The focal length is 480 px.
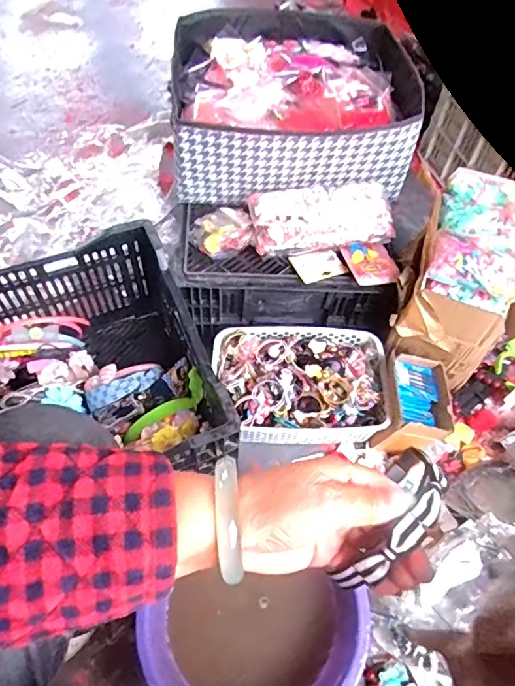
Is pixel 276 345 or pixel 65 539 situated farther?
pixel 276 345

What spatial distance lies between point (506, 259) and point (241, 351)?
0.435 m

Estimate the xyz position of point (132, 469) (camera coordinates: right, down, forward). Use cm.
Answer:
(-7.5, 7.6, 28.6)

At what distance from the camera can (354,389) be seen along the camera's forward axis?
80.7 centimetres

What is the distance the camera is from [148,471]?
0.286 metres

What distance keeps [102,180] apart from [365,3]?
4.304ft

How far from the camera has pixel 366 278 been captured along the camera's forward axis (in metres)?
0.787

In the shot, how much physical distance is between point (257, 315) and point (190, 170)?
275 millimetres

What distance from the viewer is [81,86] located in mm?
1372

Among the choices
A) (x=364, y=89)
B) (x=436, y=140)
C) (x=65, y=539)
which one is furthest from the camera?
(x=436, y=140)

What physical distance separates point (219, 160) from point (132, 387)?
384 mm

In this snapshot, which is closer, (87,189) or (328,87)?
(328,87)

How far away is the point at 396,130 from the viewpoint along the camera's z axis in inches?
29.83

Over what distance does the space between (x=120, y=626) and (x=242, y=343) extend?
0.469 m

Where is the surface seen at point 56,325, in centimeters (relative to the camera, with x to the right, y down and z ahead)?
(-33.2, -2.9, 79.8)

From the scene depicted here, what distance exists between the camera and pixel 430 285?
2.418 ft

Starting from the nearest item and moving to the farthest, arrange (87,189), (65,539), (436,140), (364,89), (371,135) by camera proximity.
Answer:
(65,539) < (371,135) < (364,89) < (87,189) < (436,140)

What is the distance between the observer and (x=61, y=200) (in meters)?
1.087

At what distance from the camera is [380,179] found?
33.51 inches

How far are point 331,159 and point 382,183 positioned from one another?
129 mm

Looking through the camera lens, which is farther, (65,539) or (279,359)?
(279,359)

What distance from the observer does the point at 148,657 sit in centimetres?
60.4

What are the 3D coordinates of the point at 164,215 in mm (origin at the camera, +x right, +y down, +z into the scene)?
(-191, -262, 998)
